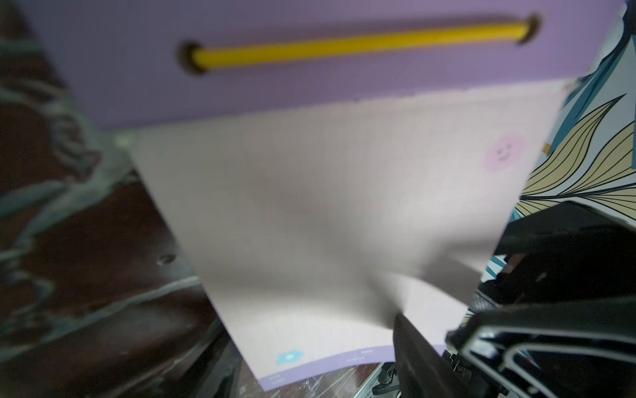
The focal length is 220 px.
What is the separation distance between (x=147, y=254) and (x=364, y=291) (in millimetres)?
69

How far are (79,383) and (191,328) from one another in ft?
0.10

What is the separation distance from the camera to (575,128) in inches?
16.37

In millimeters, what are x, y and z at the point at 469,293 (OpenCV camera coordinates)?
(62, 36, 90)

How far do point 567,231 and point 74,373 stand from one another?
18.1 cm

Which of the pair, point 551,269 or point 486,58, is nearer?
point 486,58

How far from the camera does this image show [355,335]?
9.5cm

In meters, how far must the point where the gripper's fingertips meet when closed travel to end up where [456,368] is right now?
0.36

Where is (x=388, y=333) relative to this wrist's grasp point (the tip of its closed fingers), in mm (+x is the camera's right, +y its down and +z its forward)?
(31, 4, 1)

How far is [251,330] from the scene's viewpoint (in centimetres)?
8.2

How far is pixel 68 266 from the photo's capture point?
2.06 inches

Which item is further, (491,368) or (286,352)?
(286,352)

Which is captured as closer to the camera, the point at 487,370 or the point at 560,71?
the point at 560,71

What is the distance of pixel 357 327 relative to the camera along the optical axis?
92 mm

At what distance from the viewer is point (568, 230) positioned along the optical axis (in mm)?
94

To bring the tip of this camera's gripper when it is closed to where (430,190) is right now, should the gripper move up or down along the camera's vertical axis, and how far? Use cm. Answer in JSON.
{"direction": "up", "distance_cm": 5.2}

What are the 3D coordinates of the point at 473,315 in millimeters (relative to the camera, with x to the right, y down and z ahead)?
(50, 35, 71)

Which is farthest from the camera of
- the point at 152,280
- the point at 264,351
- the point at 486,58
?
the point at 264,351

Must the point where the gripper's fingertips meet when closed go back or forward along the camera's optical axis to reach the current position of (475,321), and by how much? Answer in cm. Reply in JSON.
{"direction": "back", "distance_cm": 2.6}

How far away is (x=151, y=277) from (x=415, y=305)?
3.67 inches

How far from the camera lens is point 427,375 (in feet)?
0.21

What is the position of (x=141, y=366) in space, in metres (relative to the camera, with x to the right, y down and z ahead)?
(-0.061, 0.054, 0.077)

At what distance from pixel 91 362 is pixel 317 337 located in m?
0.07

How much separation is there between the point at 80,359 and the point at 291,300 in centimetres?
6.0

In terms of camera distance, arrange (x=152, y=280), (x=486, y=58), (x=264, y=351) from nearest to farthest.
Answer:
(x=486, y=58) → (x=152, y=280) → (x=264, y=351)

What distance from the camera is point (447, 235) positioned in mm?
70

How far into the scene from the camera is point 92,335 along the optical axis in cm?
6.2
